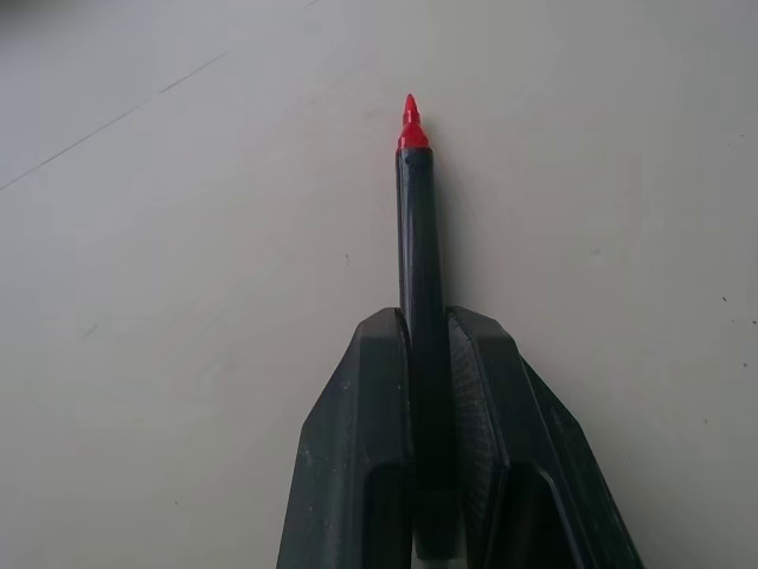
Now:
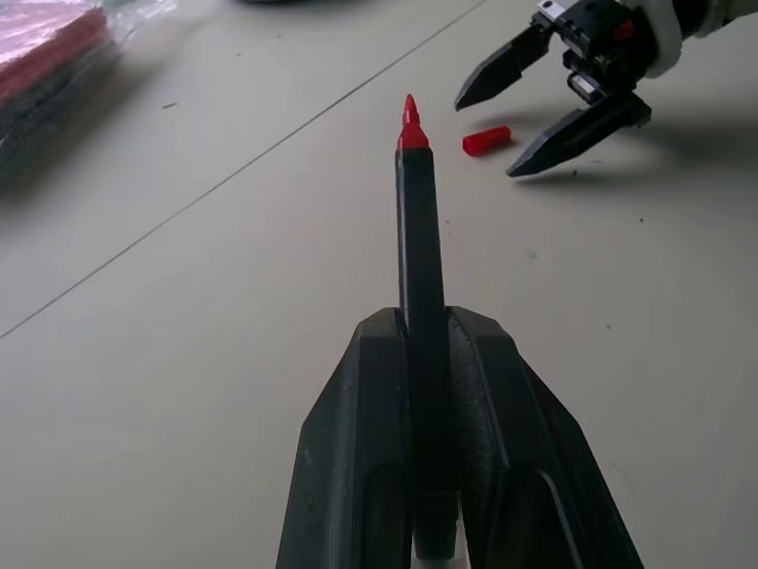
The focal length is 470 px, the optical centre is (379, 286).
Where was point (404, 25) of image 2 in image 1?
out of view
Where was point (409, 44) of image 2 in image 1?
out of view
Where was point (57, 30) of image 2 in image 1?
out of view
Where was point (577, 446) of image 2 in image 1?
on the gripper
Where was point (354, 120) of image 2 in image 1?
out of view
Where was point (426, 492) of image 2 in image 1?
on the gripper
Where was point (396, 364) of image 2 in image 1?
on the gripper
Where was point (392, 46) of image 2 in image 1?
out of view
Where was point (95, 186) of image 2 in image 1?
out of view
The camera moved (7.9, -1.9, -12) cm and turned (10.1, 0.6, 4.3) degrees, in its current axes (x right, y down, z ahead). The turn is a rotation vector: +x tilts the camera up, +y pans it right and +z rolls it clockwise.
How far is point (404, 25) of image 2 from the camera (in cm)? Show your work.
Same point in image 1: out of view, so can't triangulate
Depth by eye ≈ 41.7 cm
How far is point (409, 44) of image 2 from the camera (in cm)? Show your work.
Same point in image 1: out of view, so can't triangulate
Depth by eye ≈ 39.3 cm
